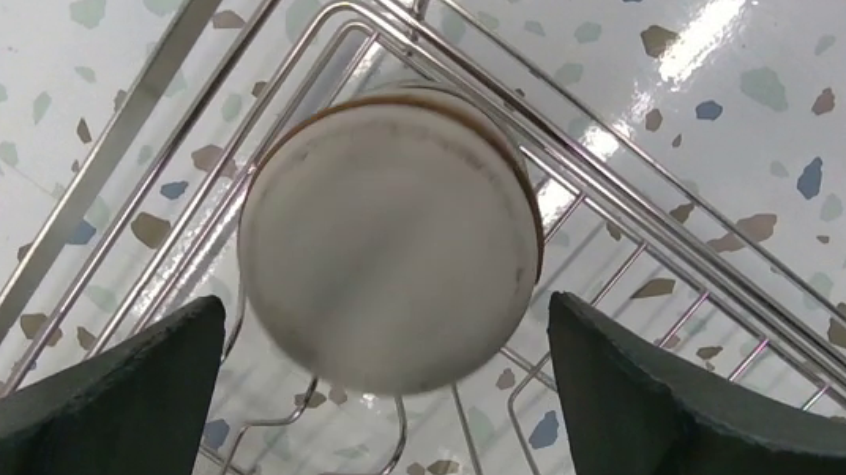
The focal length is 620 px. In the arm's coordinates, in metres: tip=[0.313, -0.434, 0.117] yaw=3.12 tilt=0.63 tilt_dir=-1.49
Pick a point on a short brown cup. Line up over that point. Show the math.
Short brown cup: pixel (389, 235)
Where the gripper would land: (388, 302)
Gap right in the image ≈ 0.002 m
Gap up in the image ≈ 0.021 m
Image right, in the arm's axes = (cos(yaw), sin(yaw)) = (cos(3.12), sin(3.12)) = (-1.000, 0.022)
Image up, in the arm's axes = (-sin(yaw), cos(yaw)) = (-0.022, -1.000)
Move = gap right * image right + gap up * image up = 0.002 * (-1.000, 0.022) + 0.021 * (-0.022, -1.000) = (-0.002, -0.021) m
Target = tip + move = (0.313, -0.434) + (-0.002, -0.021) = (0.311, -0.455) m
Length of the move = sqrt((-0.002)^2 + (-0.021)^2) = 0.021 m
Already lined up (within 0.02 m)? 0.021 >= 0.02, so no
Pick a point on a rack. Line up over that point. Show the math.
Rack: pixel (144, 101)
Where the gripper would land: (388, 302)
Gap right in the image ≈ -0.051 m
Gap up in the image ≈ 0.048 m
Image right, in the arm's axes = (cos(yaw), sin(yaw)) = (cos(3.12), sin(3.12)) = (-1.000, 0.022)
Image up, in the arm's axes = (-sin(yaw), cos(yaw)) = (-0.022, -1.000)
Move = gap right * image right + gap up * image up = -0.051 * (-1.000, 0.022) + 0.048 * (-0.022, -1.000) = (0.050, -0.049) m
Target = tip + move = (0.313, -0.434) + (0.050, -0.049) = (0.363, -0.483) m
Length of the move = sqrt(0.050^2 + (-0.049)^2) = 0.070 m
Already lined up (within 0.02 m)? 0.070 >= 0.02, so no
